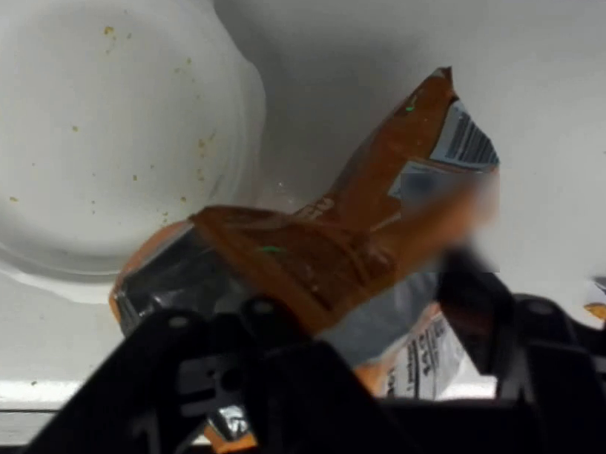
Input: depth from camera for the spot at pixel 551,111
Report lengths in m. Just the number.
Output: 0.262
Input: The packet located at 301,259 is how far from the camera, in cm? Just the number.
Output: 15.7
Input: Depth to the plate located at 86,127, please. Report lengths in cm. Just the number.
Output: 23.1
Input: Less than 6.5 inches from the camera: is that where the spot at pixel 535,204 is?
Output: no
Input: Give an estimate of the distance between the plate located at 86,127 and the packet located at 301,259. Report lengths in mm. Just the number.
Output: 130
